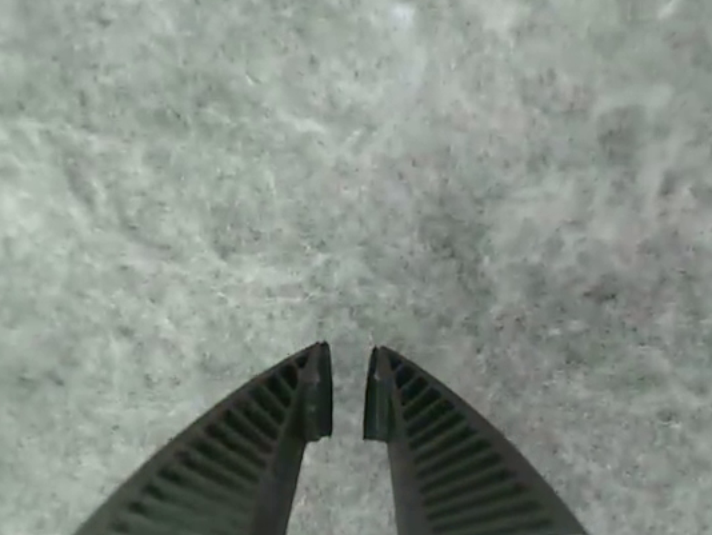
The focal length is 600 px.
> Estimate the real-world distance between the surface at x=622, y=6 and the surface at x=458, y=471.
11.2cm
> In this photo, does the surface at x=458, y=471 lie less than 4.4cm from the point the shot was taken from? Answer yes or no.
No
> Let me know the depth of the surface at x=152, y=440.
13.9cm
